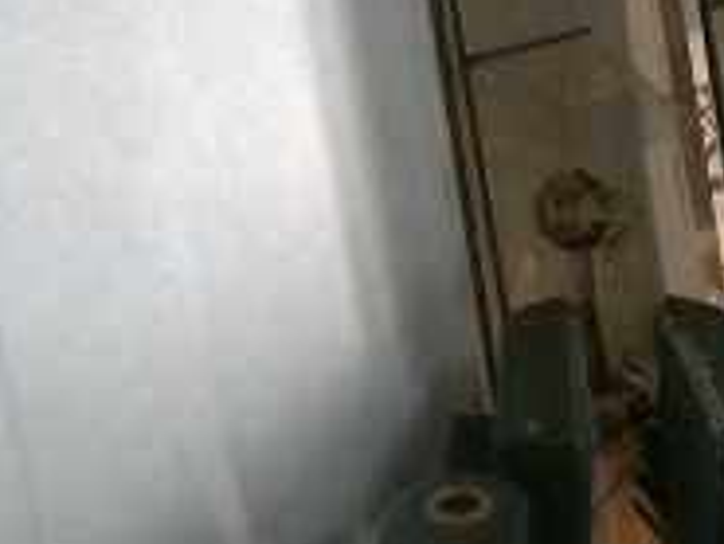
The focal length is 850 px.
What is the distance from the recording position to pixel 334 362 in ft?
0.292

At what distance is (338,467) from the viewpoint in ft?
0.284

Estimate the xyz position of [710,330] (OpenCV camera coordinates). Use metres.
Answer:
(0.036, 0.006, 0.084)

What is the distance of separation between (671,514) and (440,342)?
0.120 feet

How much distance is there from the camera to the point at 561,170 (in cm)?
10.6

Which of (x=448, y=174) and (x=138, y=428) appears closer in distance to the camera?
(x=138, y=428)

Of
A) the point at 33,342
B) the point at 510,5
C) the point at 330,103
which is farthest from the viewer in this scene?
the point at 510,5

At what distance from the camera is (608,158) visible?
0.106 metres

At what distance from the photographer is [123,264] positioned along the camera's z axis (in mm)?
68

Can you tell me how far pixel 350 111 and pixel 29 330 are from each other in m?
0.049

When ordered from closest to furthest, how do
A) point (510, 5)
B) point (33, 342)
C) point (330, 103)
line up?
1. point (33, 342)
2. point (330, 103)
3. point (510, 5)

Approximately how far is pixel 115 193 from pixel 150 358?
0.013 m

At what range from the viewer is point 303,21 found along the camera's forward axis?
94 mm

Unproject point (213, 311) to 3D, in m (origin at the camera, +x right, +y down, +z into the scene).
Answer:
(-0.012, 0.003, 0.075)

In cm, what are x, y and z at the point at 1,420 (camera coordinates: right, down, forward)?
(-2.2, 0.9, 5.8)

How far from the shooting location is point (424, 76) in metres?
0.117

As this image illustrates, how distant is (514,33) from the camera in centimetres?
11.5

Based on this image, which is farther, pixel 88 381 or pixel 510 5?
pixel 510 5

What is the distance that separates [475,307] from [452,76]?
34mm

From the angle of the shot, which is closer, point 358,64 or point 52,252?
point 52,252

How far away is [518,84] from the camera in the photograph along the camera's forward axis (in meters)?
0.115

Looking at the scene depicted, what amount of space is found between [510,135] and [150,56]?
56 mm

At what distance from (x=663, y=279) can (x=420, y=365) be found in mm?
31
